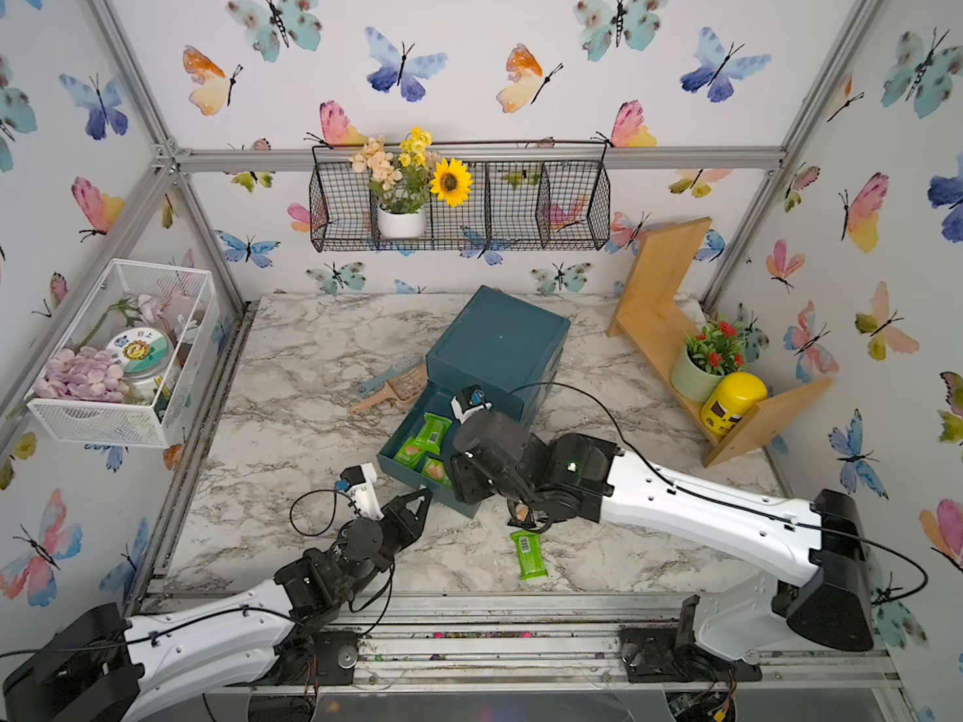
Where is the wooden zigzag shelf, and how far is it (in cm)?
(653, 328), 108.0 cm
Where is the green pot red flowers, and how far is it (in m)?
(708, 355), 0.879 m
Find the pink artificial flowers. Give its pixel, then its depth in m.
(85, 373), 0.606 m
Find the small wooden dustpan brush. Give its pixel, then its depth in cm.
(405, 383), 107.9 cm
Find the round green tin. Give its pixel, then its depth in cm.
(144, 353), 66.5 cm
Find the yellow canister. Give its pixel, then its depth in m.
(731, 397), 0.854 m
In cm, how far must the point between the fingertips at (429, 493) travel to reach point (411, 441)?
10.6
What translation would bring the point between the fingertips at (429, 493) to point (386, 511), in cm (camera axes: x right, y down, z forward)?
-5.8, -0.1, -9.3
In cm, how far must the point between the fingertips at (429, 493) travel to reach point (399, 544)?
11.3
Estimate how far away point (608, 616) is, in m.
0.81
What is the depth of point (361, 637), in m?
0.77
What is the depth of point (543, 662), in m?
0.75
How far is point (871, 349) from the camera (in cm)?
78.0
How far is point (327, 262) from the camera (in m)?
1.19
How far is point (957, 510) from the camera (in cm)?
64.4
